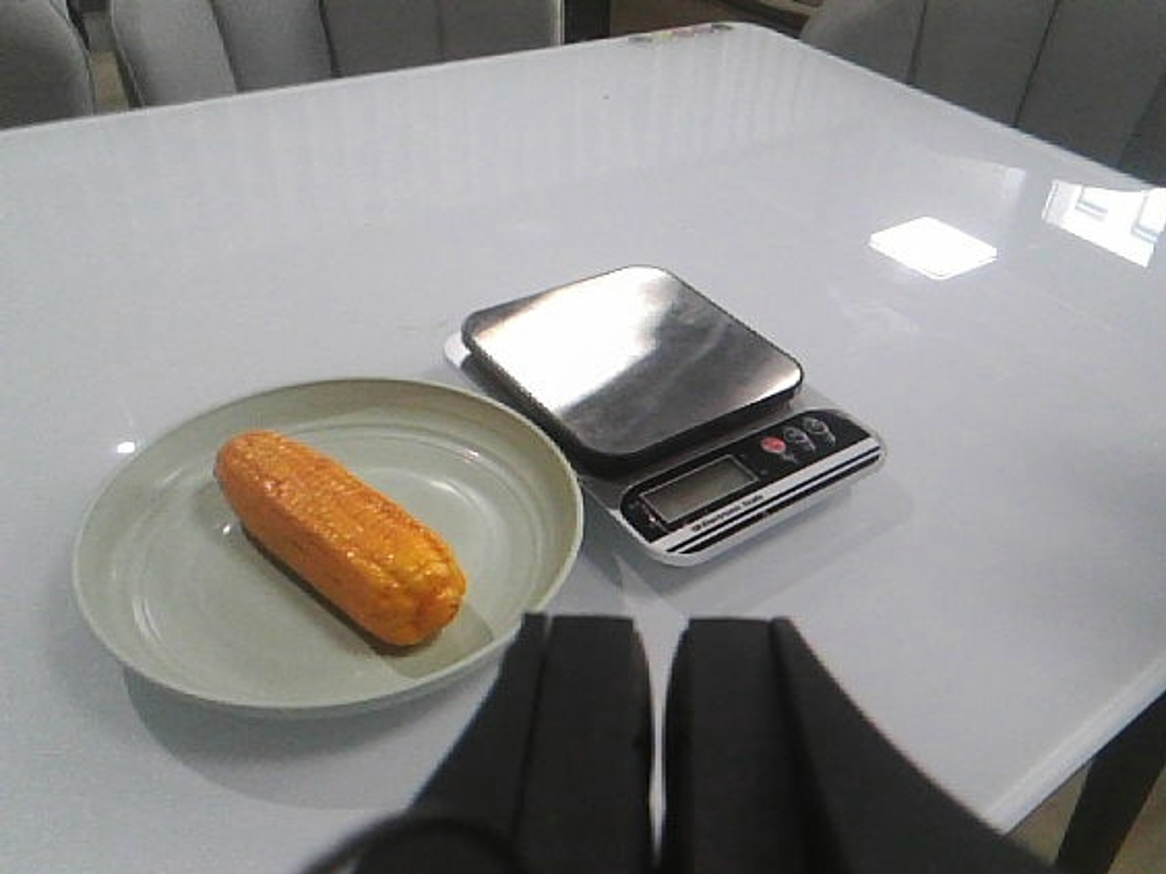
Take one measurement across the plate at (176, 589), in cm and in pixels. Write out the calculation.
Real span ≈ 19.2 cm
Edge pixels: (76, 558), (579, 535)
Span in the image = sqrt((579 - 76)^2 + (558 - 535)^2) = 504 px
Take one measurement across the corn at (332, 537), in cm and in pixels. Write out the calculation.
Real span ≈ 4.4 cm
Edge pixels: (300, 577), (373, 488)
Span in the image = sqrt((373 - 300)^2 + (577 - 488)^2) = 115 px
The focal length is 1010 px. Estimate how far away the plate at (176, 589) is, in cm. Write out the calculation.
Distance from the camera = focal length * real span / span in the image = 1010 * 19.2 / 504 = 38.5 cm
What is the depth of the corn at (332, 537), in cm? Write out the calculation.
Distance from the camera = focal length * real span / span in the image = 1010 * 4.4 / 115 = 38.6 cm
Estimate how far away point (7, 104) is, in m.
0.93
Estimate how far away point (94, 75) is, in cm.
94.5
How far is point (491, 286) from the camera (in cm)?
63.8
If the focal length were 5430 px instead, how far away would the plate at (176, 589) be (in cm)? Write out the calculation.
Distance from the camera = focal length * real span / span in the image = 5430 * 19.2 / 504 = 206.9 cm
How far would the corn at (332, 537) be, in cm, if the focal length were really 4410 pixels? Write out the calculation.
Distance from the camera = focal length * real span / span in the image = 4410 * 4.4 / 115 = 168.7 cm
